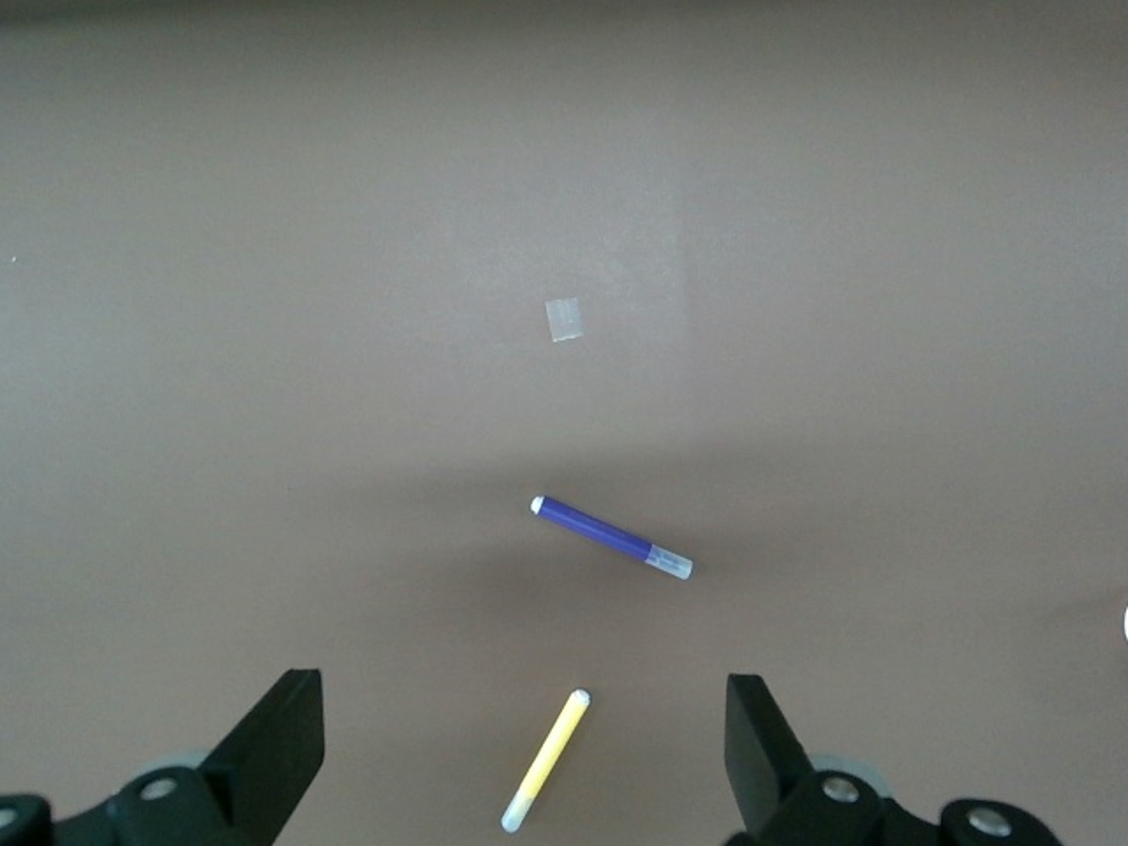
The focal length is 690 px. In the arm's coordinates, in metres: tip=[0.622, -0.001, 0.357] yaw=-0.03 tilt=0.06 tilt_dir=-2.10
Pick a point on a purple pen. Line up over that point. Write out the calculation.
Purple pen: at (547, 506)
Spot straight below the gripper: (569, 445)
Error right in the picture ~ -0.018 m
Error up in the picture ~ -0.048 m
Picture right, in the arm's axes = (cos(yaw), sin(yaw)) = (cos(-0.03), sin(-0.03)) = (1.000, -0.030)
Picture up, in the arm's axes = (-sin(yaw), cos(yaw)) = (0.030, 1.000)
Move = error right * picture right + error up * picture up = -0.018 * (1.000, -0.030) + (-0.048) * (0.030, 1.000) = (-0.019, -0.047) m
New position = tip + move = (0.622, -0.001) + (-0.019, -0.047) = (0.603, -0.048) m
Length of the move = sqrt((-0.019)**2 + (-0.047)**2) = 0.051 m
Lined up to begin with (within 0.02 m)? 0.051 >= 0.02, so no
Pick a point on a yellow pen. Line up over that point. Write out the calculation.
Yellow pen: at (577, 704)
Spot straight below the gripper: (569, 445)
Error right in the picture ~ 0.002 m
Error up in the picture ~ -0.206 m
Picture right, in the arm's axes = (cos(yaw), sin(yaw)) = (cos(-0.03), sin(-0.03)) = (1.000, -0.030)
Picture up, in the arm's axes = (-sin(yaw), cos(yaw)) = (0.030, 1.000)
Move = error right * picture right + error up * picture up = 0.002 * (1.000, -0.030) + (-0.206) * (0.030, 1.000) = (-0.004, -0.206) m
New position = tip + move = (0.622, -0.001) + (-0.004, -0.206) = (0.618, -0.207) m
Length of the move = sqrt((-0.004)**2 + (-0.206)**2) = 0.206 m
Lined up to begin with (within 0.02 m)? 0.206 >= 0.02, so no
